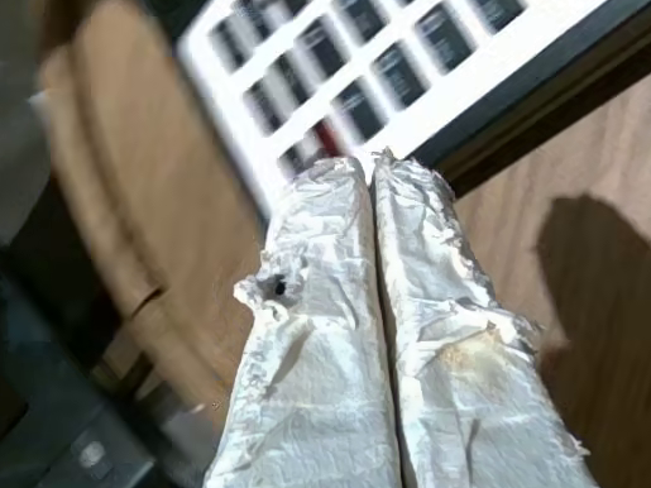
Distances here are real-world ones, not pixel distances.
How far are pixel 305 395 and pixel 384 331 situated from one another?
0.54 inches

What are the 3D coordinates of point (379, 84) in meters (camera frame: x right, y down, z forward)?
(0.013, -0.040, 0.204)

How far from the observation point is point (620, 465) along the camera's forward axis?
0.686ft

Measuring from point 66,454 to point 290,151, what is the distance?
32.5 cm

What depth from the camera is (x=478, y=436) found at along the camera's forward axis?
7.8cm

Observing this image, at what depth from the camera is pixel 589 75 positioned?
0.178 meters

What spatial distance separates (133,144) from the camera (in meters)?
0.297

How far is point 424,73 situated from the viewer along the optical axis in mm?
195

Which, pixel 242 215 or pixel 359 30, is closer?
pixel 359 30

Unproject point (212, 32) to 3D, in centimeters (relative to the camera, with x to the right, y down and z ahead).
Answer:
(-3.3, -6.2, 23.8)

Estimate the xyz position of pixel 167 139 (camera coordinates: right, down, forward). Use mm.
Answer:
(-56, -37, 288)

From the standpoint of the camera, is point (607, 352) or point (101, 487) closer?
point (607, 352)

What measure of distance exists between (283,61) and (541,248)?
0.086 meters

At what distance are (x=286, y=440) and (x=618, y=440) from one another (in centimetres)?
15.7

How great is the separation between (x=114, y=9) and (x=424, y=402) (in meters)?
0.258

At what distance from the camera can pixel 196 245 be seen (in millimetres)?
282

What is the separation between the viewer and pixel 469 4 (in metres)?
0.184

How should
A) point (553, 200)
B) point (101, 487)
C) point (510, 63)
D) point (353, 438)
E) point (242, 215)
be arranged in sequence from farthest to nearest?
point (101, 487) > point (242, 215) > point (553, 200) > point (510, 63) > point (353, 438)

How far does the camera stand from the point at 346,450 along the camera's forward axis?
0.076m

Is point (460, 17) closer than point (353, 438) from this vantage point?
No

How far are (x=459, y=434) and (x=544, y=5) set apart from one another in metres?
0.122

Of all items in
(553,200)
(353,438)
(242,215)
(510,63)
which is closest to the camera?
(353,438)

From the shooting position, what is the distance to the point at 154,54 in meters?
0.289
